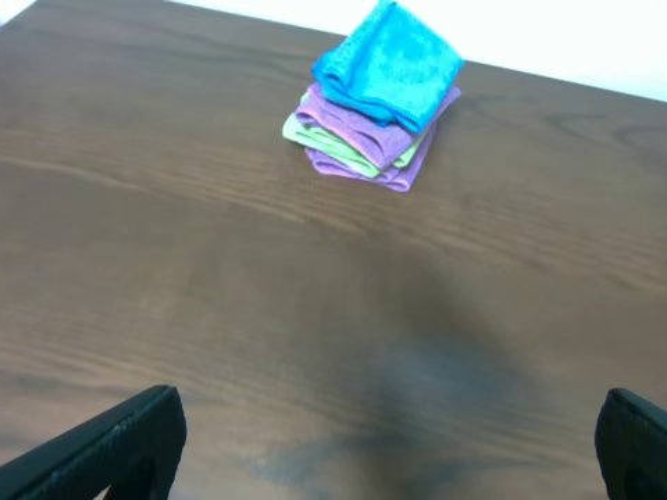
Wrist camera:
[request] Going 500 millimetres along the direction the fingers point: short of the purple cloth at (381,143) still?
[1] Yes
[2] No
[reply] [2]
[request] Relative to my fingertips, how far to the side is the purple cloth at (381,143) in mm?
[reply] 6 millimetres left
